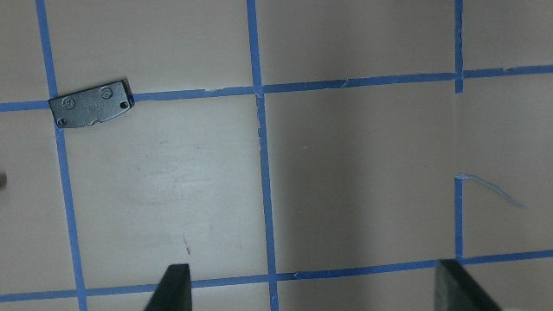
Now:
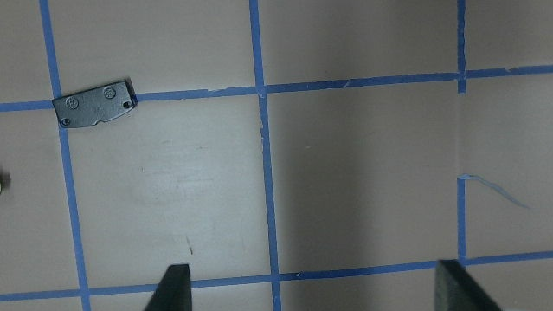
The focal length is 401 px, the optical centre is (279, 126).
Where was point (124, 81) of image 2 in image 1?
[121, 81]
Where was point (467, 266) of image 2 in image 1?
[465, 265]
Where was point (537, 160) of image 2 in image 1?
[535, 160]
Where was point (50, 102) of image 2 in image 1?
[47, 102]
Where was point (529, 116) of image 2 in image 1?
[526, 116]
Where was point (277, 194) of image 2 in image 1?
[274, 194]
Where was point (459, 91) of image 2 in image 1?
[457, 91]
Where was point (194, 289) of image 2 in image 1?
[193, 289]
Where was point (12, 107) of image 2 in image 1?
[8, 107]
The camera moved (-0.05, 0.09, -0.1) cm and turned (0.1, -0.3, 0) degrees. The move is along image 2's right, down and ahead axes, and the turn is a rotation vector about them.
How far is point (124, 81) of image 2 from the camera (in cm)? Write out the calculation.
In image 1: (121, 81)
Lens distortion: small
Without the rotation = (121, 81) rotated by (-0.1, 0.3, 0) degrees = (123, 82)
Disparity in x = 123 - 124 = -1 px, too small to triangulate
Estimated depth ~ 46.4 cm
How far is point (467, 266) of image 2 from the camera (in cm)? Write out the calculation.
In image 1: (465, 265)
Lens distortion: small
Without the rotation = (465, 265) rotated by (-0.1, 0.3, 0) degrees = (468, 266)
Disparity in x = 468 - 467 = 1 px, too small to triangulate
Estimated depth ~ 51.8 cm
